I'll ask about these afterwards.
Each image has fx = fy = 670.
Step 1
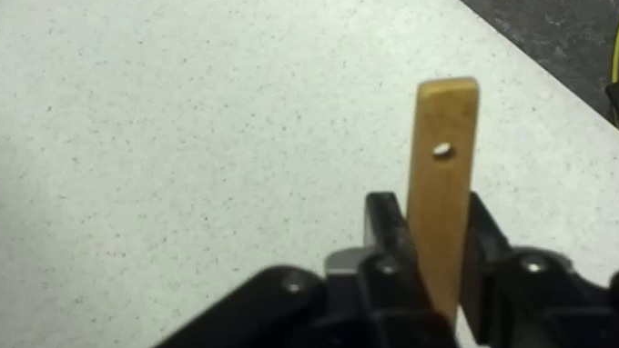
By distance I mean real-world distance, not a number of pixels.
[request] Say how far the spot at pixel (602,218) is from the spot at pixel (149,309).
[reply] 23.5 centimetres.
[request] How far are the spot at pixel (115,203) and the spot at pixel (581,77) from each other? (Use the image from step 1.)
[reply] 104.7 centimetres.
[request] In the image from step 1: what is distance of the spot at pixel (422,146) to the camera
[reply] 14.2 centimetres.
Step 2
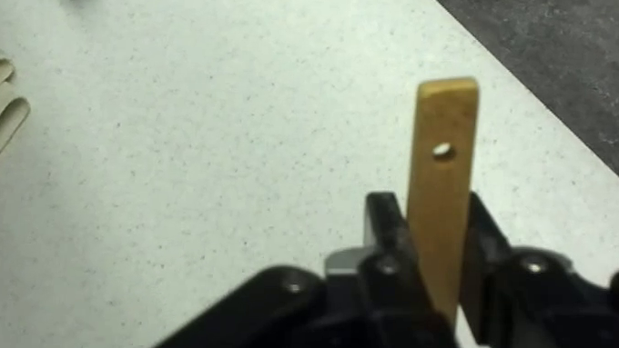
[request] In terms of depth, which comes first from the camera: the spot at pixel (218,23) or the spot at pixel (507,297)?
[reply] The spot at pixel (507,297).
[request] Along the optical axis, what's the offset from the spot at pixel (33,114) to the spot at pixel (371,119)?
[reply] -6.1 centimetres.
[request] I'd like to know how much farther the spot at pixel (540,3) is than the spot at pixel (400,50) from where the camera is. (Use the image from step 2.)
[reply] 99.6 centimetres.
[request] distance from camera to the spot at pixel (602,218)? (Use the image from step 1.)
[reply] 32.4 centimetres.
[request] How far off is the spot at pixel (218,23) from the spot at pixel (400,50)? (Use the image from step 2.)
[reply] 13.0 centimetres.
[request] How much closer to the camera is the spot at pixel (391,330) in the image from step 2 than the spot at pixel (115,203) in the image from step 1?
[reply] 28.2 centimetres.
